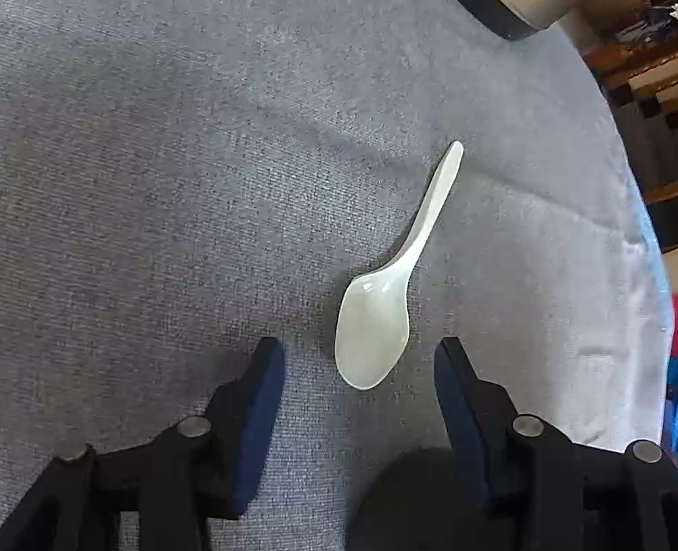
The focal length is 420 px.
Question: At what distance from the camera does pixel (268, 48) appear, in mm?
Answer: Around 144 mm.

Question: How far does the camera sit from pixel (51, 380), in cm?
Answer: Looks like 9.2 cm.

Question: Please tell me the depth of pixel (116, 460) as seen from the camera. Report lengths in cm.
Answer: Approximately 6.8 cm.

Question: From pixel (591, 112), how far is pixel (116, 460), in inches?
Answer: My estimate is 16.8 in.

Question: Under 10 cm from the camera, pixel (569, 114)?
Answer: No

